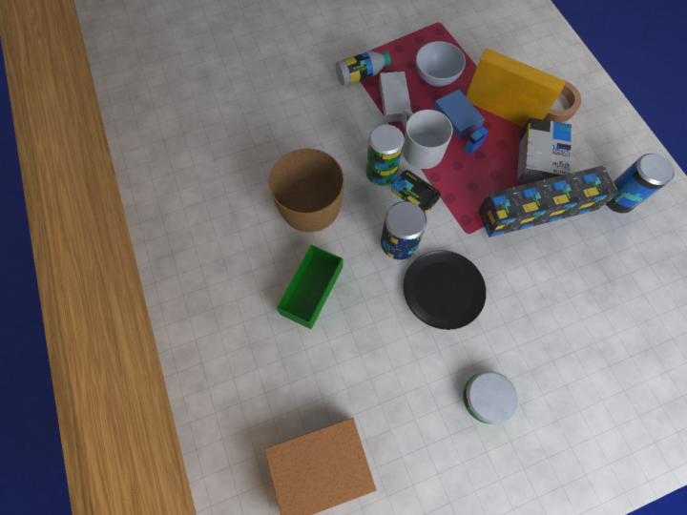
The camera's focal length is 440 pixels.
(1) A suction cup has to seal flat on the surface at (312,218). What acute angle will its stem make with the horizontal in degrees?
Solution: 2
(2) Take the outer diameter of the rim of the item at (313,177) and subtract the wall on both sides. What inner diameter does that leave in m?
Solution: 0.135
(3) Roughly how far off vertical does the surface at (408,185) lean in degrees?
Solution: 90
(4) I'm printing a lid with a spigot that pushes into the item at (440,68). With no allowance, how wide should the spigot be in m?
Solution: 0.103
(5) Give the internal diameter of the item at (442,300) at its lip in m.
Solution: 0.154
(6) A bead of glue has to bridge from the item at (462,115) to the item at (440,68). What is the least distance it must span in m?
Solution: 0.020
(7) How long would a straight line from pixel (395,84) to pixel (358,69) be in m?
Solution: 0.089
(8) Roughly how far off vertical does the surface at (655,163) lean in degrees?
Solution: 90
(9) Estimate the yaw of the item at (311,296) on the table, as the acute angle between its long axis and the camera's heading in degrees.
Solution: 26
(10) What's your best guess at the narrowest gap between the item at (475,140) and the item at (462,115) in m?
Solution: 0.023
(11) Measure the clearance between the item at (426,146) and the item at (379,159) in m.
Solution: 0.026
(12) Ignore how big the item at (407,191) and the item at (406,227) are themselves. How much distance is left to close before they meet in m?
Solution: 0.046
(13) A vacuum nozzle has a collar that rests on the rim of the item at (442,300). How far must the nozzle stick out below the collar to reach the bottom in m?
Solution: 0.008
